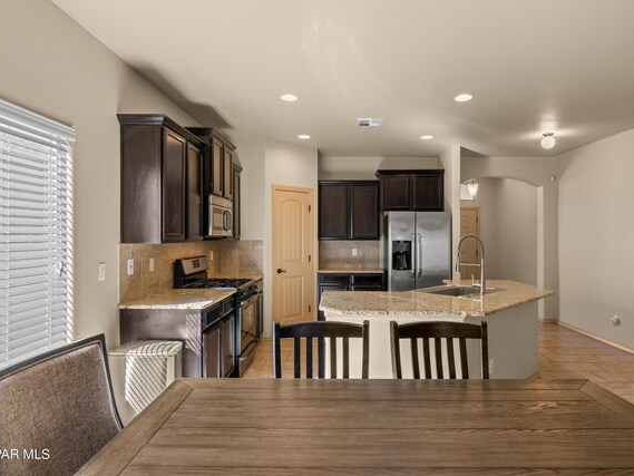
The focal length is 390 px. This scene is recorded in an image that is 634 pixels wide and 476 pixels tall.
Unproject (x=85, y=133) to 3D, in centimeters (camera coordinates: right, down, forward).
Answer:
(-143, -65, 246)

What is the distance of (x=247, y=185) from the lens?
17.3 ft

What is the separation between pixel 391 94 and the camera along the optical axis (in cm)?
348

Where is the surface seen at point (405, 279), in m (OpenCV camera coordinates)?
(1.20, 0.56, 5.26)

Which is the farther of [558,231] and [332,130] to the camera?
[558,231]

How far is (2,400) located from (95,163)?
1926 millimetres

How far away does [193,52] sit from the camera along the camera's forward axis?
9.02ft

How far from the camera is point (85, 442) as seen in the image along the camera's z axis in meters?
1.19

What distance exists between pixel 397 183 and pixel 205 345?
3.82 m

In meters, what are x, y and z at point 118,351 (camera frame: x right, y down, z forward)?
(-1.30, 0.75, 2.61)

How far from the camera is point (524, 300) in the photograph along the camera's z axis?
2.89 m

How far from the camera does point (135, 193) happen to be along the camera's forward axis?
2.83 meters

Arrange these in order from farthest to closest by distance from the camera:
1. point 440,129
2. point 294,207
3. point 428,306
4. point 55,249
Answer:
point 294,207 > point 440,129 > point 428,306 > point 55,249

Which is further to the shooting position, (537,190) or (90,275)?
(537,190)

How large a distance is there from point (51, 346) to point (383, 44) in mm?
2700

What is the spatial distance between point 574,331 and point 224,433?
595cm

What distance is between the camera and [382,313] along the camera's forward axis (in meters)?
2.48

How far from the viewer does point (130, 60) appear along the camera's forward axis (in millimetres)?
2895

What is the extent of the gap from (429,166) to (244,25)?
14.4 feet

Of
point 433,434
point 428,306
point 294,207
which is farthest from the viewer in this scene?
point 294,207

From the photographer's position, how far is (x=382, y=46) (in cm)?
261

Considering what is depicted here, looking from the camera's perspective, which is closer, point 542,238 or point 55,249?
point 55,249

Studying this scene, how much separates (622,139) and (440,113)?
2.55 m
